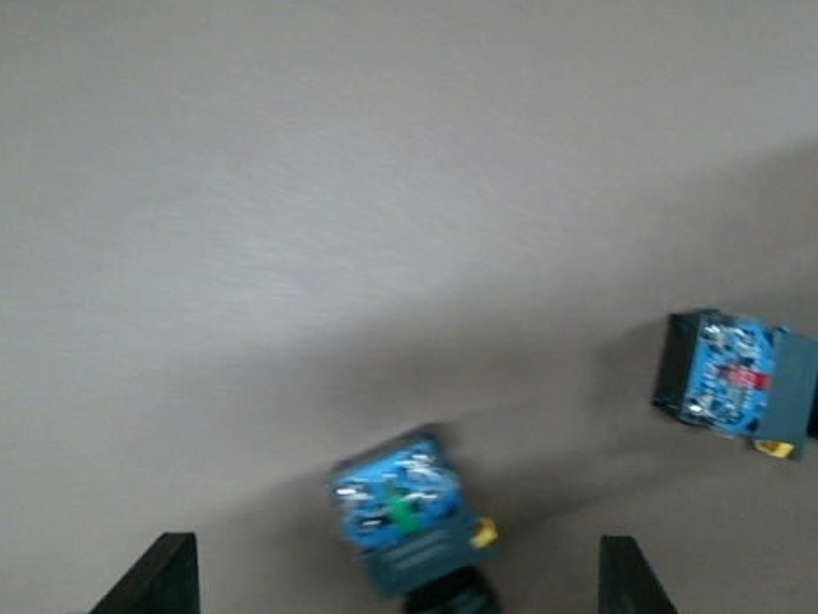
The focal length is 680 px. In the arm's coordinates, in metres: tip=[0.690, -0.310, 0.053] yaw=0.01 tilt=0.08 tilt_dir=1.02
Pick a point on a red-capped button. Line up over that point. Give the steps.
Red-capped button: at (424, 562)
Going straight down, the gripper lands at: (403, 503)
Error right in the picture ≈ 0.006 m
Error up in the picture ≈ -0.017 m
Picture right, in the arm's axes = (cos(yaw), sin(yaw)) = (cos(0.01), sin(0.01)) = (1.000, 0.010)
Picture up, in the arm's axes = (-sin(yaw), cos(yaw)) = (-0.010, 1.000)
Move = error right * picture right + error up * picture up = 0.006 * (1.000, 0.010) + (-0.017) * (-0.010, 1.000) = (0.006, -0.017) m
Goal = tip + move = (0.690, -0.310) + (0.006, -0.017) = (0.696, -0.327) m
Distance to move = sqrt(0.006^2 + (-0.017)^2) = 0.018 m
Lined up before moving (within 0.02 m)? 0.018 < 0.02, so yes
